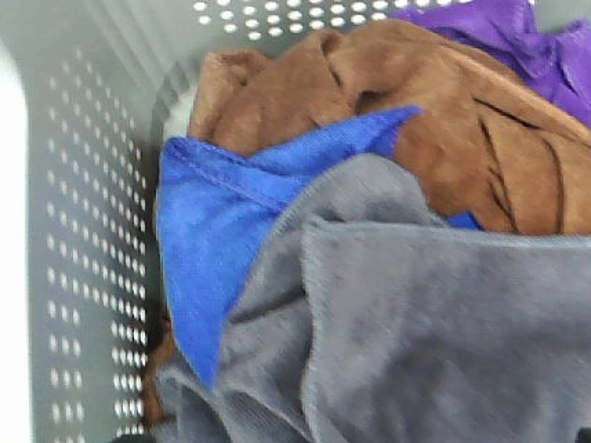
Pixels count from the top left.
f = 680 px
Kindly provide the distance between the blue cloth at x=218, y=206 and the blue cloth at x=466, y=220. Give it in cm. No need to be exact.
That's roughly 11 cm.
